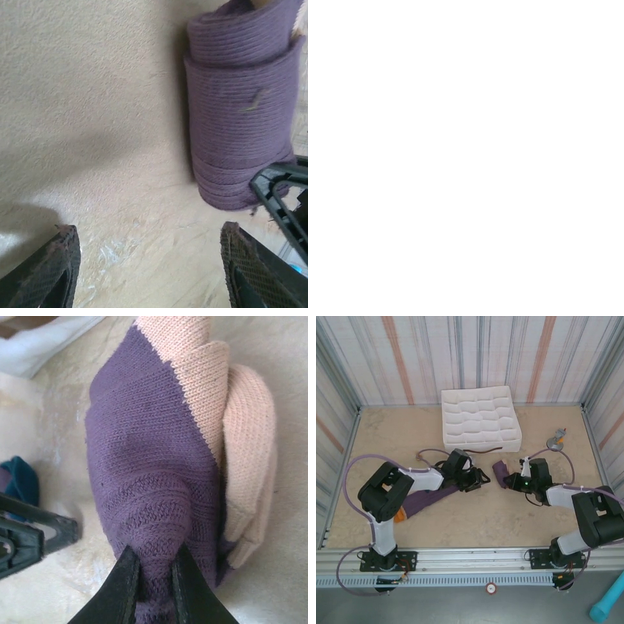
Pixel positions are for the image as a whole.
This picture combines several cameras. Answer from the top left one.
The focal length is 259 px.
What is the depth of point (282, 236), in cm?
47.5
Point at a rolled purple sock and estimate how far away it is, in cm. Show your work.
Position in the image: (241, 116)
Endpoints: (187, 89), (295, 103)
Span in the image = √((295 − 187)² + (103 − 89)²) = 109 px
Real span ≈ 5.0 cm
Distance from the camera = focal length × real span ÷ span in the image = 259 × 5.0 ÷ 109 = 11.9 cm
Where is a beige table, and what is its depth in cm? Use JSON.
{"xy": [55, 89], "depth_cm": 8.4}
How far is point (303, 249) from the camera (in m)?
0.143
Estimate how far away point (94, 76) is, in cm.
9.4
